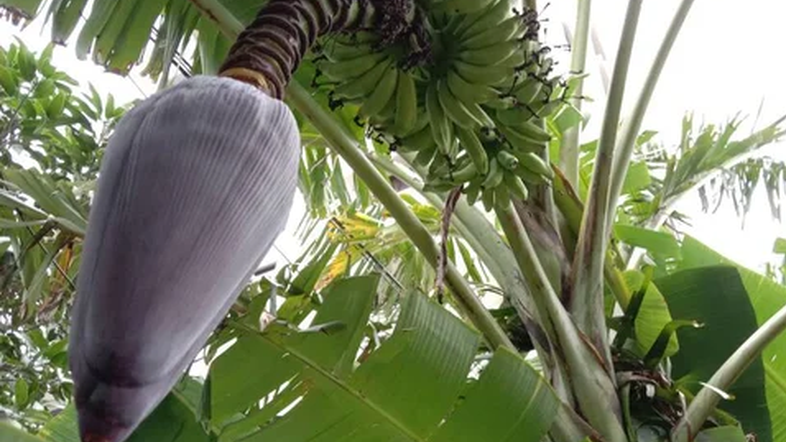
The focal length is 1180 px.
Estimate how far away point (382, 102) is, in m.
1.663
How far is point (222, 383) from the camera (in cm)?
185.9
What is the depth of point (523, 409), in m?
1.901
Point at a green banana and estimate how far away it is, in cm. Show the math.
Position in the image: (438, 120)
Opposite edges: (429, 86), (448, 151)
Span in pixels = √((448 − 429)² + (151 − 86)²) = 68 px
Actual span ≈ 10.0 cm
Distance from the camera = focal length × actual span / span in pixels = 1180 × 10.0 / 68 = 173.5 cm
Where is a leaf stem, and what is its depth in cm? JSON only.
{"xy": [569, 344], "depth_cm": 207.0}
